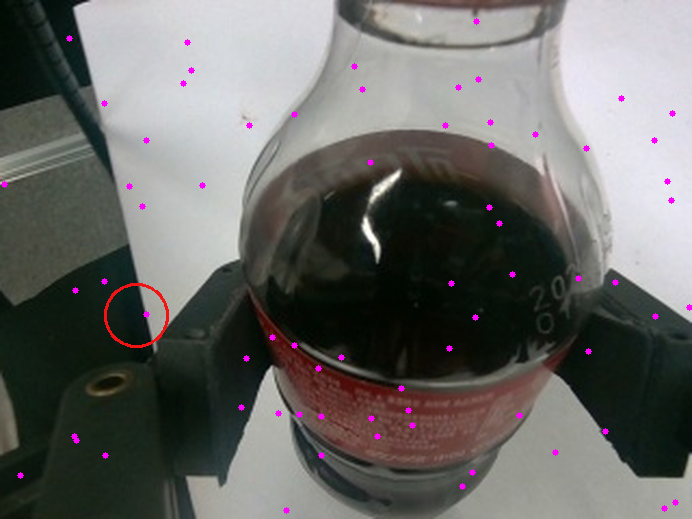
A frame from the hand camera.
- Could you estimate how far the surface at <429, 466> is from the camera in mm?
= 86
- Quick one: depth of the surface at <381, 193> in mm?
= 67
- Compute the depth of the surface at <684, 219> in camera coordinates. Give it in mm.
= 219
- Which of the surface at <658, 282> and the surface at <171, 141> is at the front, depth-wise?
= surface at <658, 282>
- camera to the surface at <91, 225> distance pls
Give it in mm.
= 1161
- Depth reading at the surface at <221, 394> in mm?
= 75
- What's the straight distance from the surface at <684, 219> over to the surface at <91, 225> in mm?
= 1223
